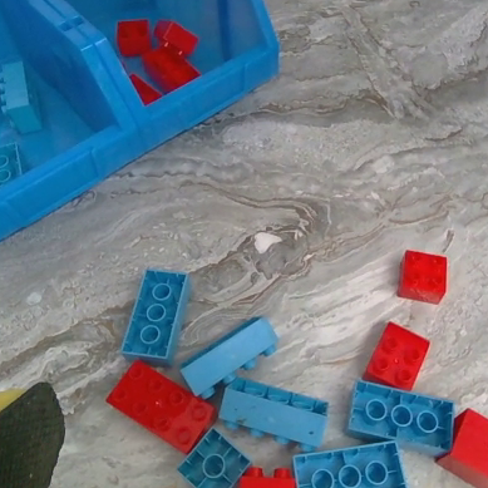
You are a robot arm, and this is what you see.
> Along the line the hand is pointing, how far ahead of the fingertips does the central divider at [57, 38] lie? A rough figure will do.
13 inches
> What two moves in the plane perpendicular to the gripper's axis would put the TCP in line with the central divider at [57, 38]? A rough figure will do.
left 7 inches, then up 2 inches
